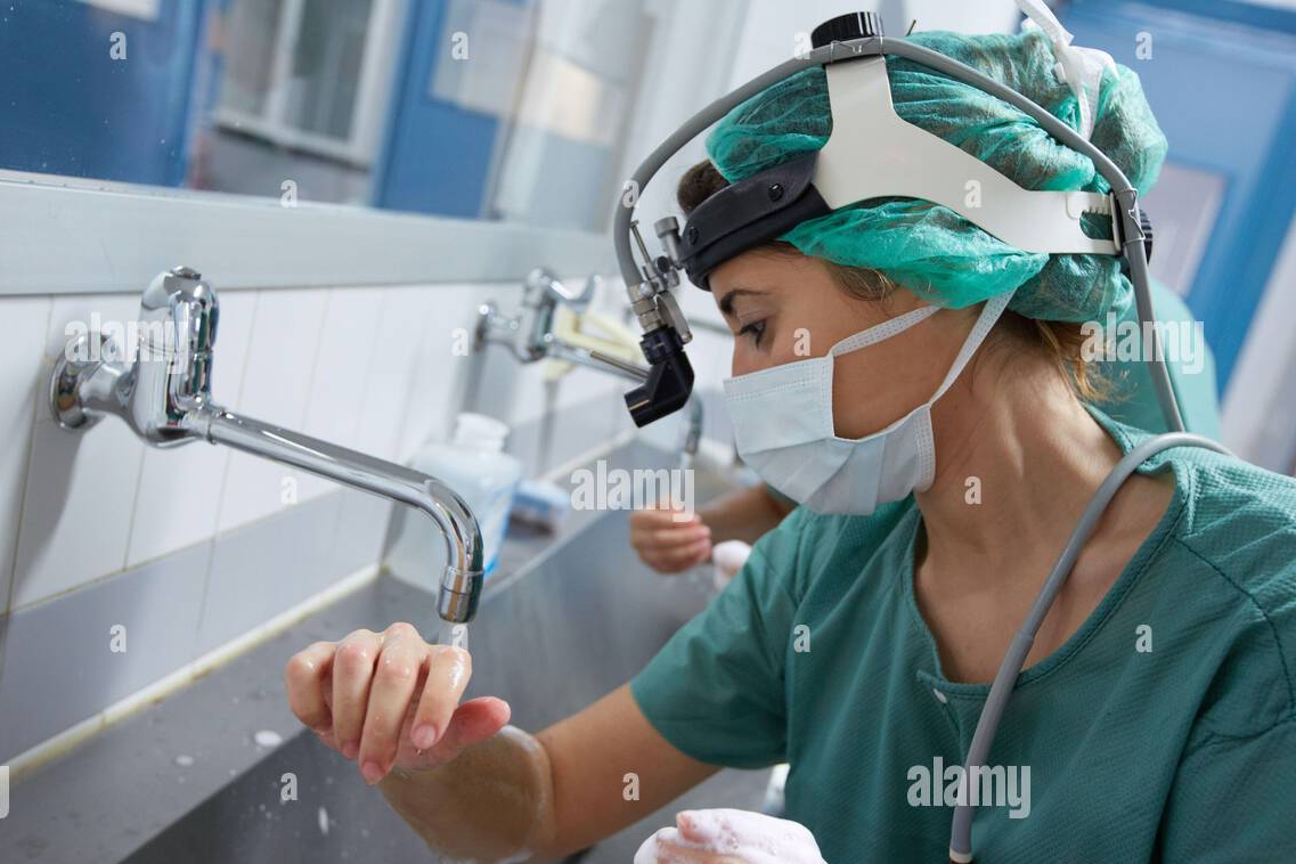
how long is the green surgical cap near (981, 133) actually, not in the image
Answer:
245 mm or so.
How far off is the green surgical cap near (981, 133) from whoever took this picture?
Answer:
It's 774 mm away.
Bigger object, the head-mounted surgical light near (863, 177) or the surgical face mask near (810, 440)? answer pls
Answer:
The head-mounted surgical light is the larger one.
